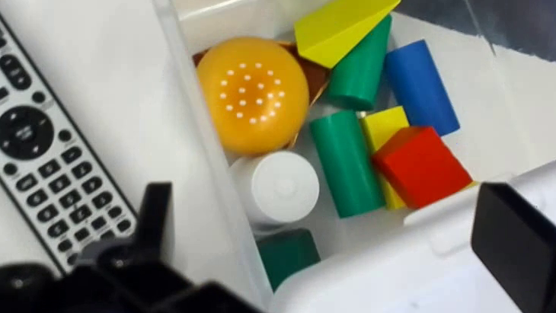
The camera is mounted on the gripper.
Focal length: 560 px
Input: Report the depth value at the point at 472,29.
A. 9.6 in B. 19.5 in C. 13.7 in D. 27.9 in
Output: C.
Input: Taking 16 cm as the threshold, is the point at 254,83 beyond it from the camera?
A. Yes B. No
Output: A.
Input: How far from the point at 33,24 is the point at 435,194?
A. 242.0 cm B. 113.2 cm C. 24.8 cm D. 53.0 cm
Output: C.
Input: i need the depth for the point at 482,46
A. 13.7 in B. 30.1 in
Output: A.
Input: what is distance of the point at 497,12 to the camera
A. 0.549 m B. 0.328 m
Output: B.
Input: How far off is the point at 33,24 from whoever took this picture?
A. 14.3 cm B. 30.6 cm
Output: B.
